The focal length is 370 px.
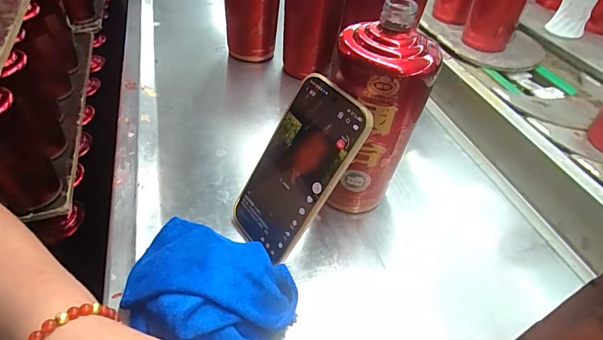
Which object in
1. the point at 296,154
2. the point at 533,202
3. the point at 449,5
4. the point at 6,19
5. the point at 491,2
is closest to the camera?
the point at 296,154

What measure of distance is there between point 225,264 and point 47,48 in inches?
23.94

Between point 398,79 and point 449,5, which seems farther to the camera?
point 449,5

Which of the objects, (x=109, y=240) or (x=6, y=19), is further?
(x=6, y=19)

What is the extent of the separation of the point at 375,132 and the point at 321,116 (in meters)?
0.046

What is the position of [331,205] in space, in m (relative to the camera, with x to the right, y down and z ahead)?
(0.031, 0.037, 0.377)

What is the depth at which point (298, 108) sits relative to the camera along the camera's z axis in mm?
313

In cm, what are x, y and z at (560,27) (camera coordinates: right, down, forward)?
(41.6, -22.9, 59.0)

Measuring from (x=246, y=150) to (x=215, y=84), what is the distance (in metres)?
0.147

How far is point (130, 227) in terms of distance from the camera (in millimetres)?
340

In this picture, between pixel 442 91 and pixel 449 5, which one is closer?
pixel 442 91

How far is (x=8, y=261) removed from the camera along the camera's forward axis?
222 mm

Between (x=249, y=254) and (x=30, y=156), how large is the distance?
0.393 metres

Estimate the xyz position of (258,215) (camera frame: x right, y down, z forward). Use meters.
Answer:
(-0.039, 0.042, 0.339)

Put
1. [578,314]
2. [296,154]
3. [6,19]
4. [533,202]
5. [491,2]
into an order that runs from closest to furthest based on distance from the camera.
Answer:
[578,314] → [296,154] → [533,202] → [6,19] → [491,2]

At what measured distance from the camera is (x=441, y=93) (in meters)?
0.573

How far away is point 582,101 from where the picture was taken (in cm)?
49.7

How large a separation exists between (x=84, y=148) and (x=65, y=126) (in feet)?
0.161

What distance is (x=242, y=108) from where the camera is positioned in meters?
0.490

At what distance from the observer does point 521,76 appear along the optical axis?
55.9 centimetres

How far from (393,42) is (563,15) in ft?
1.588

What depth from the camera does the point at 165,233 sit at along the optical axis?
0.325 m

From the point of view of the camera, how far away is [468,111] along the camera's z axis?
52.8 centimetres
